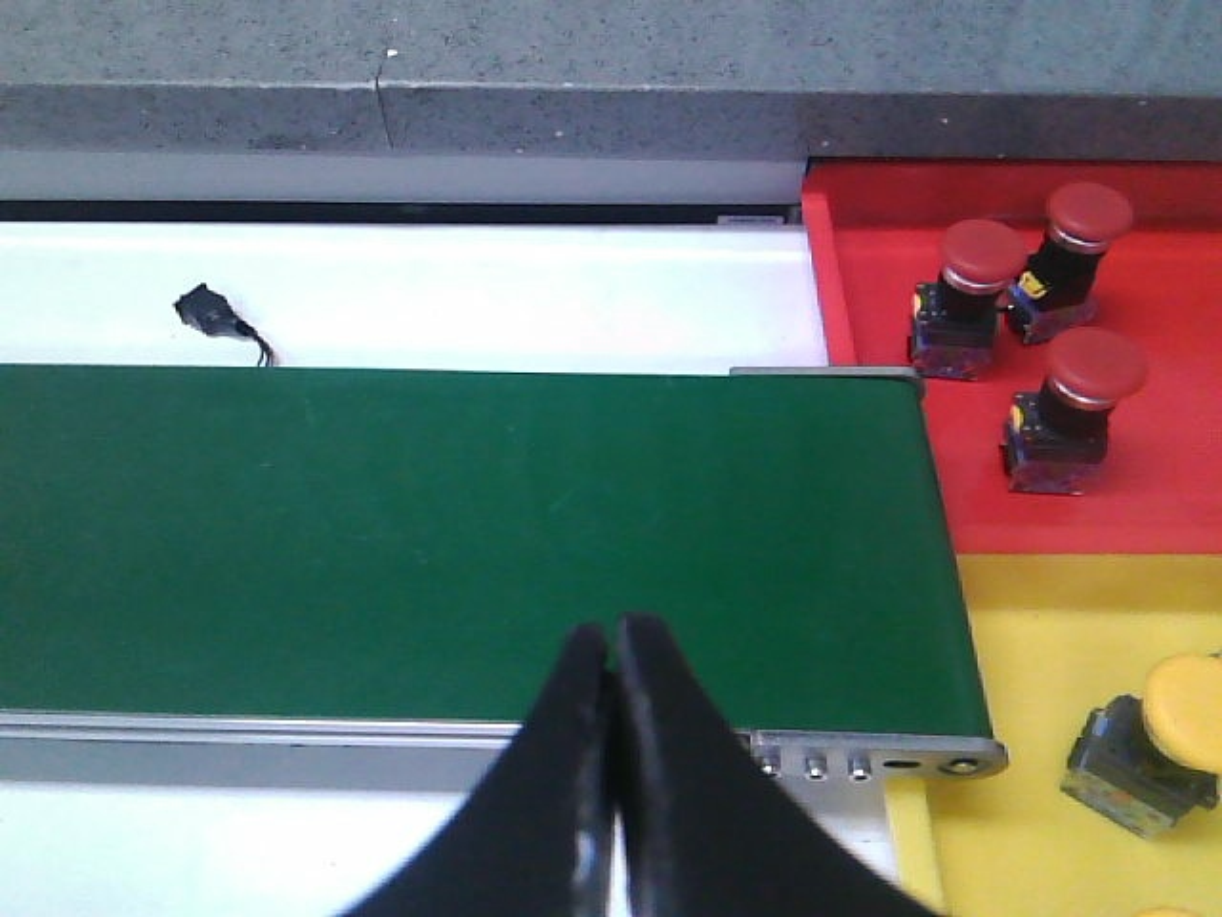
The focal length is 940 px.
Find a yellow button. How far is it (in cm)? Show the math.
Pixel: (1180, 705)
Endpoints: (1181, 656), (1181, 763)
Apparent size = 763 - 656 = 107 px
Physical size ~ 3.3 cm
Depth = focal length * physical size / apparent size = 940 * 3.3 / 107 = 29.0 cm
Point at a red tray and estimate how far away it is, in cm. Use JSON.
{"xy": [875, 214], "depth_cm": 53.3}
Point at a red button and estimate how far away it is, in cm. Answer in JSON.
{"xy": [1096, 363], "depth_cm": 37.9}
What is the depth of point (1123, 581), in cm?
38.5
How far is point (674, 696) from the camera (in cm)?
9.3
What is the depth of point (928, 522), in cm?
34.6
